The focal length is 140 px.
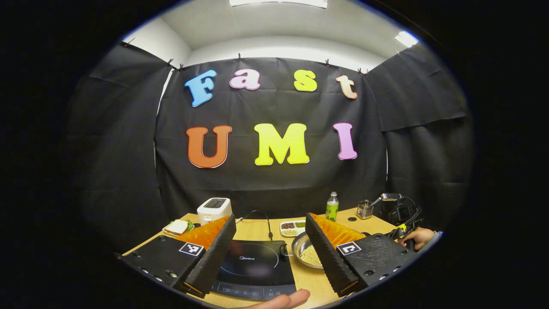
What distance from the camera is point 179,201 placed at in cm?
76.7

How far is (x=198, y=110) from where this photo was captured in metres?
0.863

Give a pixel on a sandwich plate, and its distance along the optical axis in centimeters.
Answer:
[176, 227], 45.1 centimeters

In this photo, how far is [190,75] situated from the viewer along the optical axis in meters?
0.863

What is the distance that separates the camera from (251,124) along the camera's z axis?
89.6 centimetres

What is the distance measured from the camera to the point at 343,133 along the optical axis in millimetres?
920

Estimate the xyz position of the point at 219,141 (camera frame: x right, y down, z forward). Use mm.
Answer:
(-351, -116, 856)

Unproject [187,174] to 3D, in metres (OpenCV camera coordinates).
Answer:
(-0.578, 0.133, 0.796)

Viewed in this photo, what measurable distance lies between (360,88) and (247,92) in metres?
1.119

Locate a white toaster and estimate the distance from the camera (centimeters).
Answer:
[213, 209], 51.6 centimeters

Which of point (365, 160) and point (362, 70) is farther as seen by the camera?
point (362, 70)

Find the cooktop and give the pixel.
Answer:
(253, 264)

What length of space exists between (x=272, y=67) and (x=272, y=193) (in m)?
1.148

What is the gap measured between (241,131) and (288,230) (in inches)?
28.89

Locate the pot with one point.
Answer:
[305, 254]

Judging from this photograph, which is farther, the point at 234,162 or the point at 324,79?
the point at 324,79

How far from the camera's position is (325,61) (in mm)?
1040

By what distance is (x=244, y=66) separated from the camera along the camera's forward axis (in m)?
0.935

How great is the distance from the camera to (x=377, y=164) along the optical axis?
2.981 feet

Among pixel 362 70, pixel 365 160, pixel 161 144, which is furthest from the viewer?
pixel 362 70

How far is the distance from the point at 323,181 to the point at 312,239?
2.704ft
